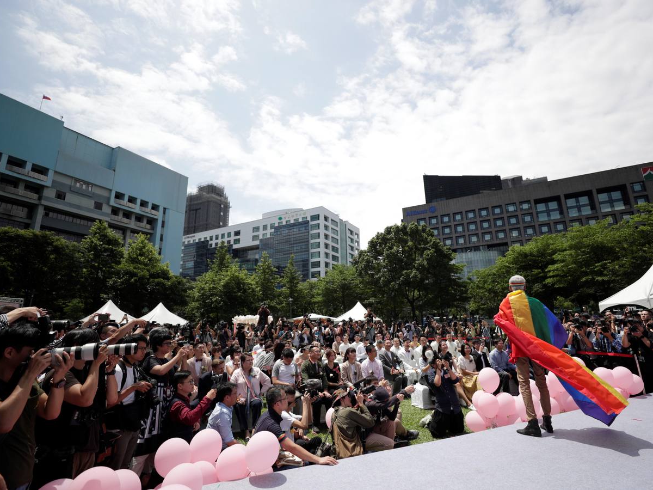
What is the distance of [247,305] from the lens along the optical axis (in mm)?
37128

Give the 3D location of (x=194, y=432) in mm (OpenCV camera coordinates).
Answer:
(-1654, 2358, 4329)

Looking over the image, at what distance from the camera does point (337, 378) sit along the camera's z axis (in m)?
7.77

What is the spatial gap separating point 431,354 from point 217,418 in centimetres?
633

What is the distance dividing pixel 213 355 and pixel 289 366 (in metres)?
2.35

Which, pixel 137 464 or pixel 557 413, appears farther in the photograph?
pixel 557 413

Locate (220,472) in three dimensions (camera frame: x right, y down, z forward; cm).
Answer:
(-107, 231, 348)

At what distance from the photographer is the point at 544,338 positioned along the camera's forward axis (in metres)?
4.21

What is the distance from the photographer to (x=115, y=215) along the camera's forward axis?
58665 mm

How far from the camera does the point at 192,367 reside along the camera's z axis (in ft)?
24.0

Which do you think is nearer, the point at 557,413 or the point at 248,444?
the point at 248,444

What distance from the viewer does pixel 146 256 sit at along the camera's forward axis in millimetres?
36620

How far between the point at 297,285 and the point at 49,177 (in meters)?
38.6

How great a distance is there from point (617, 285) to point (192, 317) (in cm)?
3961

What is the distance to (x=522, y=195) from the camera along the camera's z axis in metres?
65.6

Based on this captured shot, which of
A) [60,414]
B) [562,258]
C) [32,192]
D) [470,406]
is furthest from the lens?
[32,192]

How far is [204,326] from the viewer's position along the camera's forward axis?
64.8 ft

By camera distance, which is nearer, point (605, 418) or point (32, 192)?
point (605, 418)

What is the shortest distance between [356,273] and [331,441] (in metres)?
29.8

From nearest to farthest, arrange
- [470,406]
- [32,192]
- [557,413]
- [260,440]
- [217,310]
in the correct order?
[260,440] → [557,413] → [470,406] → [217,310] → [32,192]

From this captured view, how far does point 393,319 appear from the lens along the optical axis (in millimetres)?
35371

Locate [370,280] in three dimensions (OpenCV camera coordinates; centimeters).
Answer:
(438, 349, 3310)

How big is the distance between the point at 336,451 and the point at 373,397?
2.86 ft
